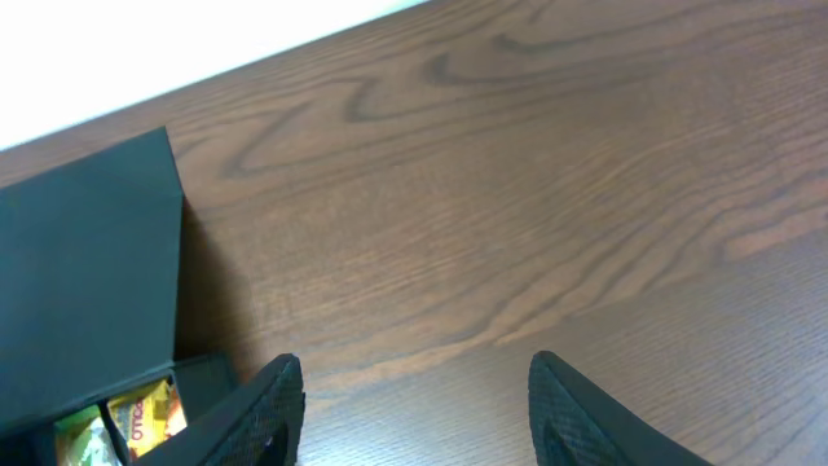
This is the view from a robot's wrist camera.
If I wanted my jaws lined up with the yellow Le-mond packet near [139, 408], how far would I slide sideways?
left 23.3 centimeters
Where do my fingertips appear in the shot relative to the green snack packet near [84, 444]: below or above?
above
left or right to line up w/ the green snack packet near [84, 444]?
left
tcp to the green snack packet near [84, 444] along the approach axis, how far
approx. 17.2 centimeters
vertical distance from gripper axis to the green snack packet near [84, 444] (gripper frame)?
down 24.1 centimeters
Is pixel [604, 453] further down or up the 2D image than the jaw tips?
down
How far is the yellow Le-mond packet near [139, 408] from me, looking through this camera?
approx. 35.6 centimeters
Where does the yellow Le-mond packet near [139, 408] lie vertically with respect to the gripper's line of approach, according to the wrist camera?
down 21.5 centimeters
